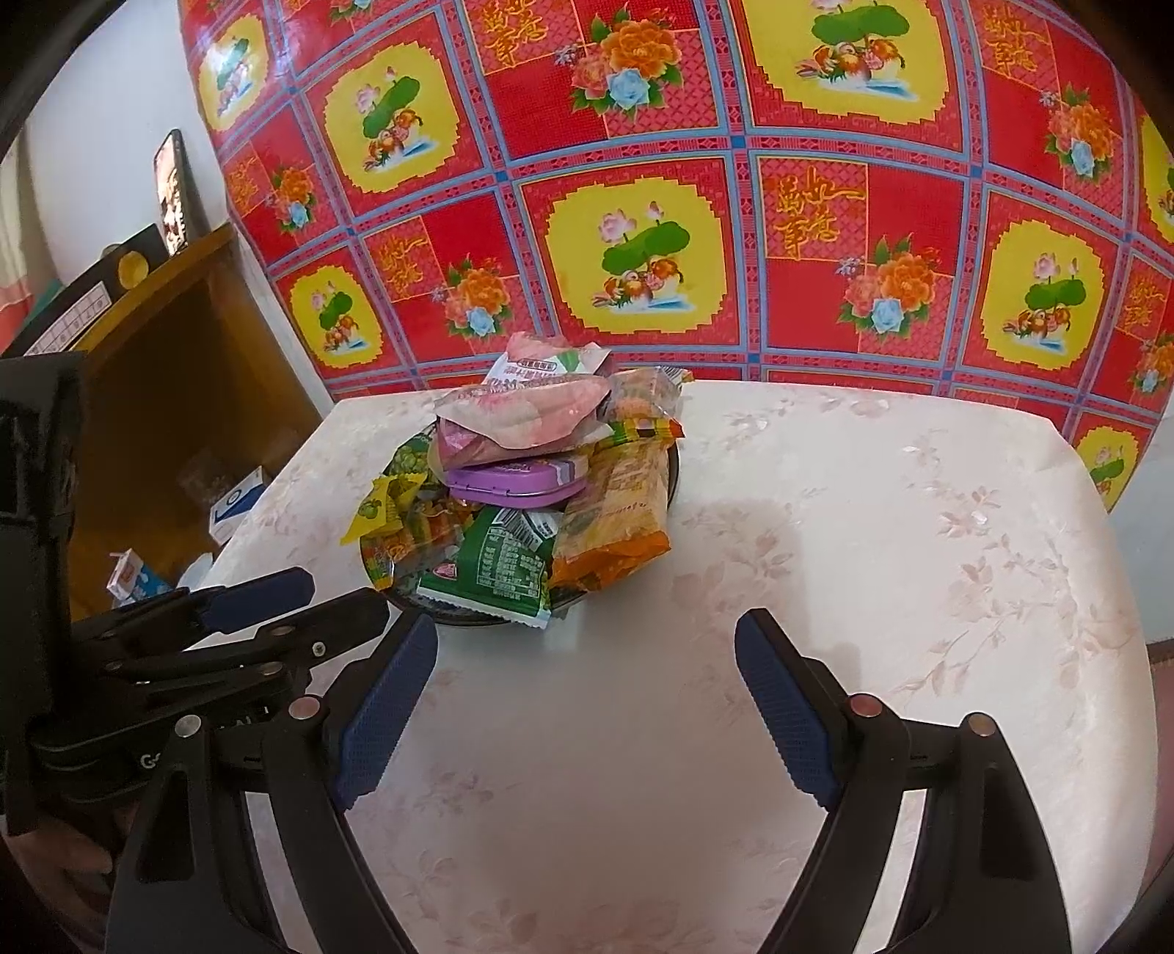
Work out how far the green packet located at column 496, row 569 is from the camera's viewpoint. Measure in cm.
16.8 cm
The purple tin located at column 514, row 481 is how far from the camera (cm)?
17.2 cm
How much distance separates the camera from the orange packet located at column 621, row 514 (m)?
0.162 m
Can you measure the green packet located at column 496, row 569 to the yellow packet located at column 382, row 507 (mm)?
68 mm
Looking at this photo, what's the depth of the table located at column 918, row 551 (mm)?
162 mm
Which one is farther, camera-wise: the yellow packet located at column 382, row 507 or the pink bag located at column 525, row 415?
the yellow packet
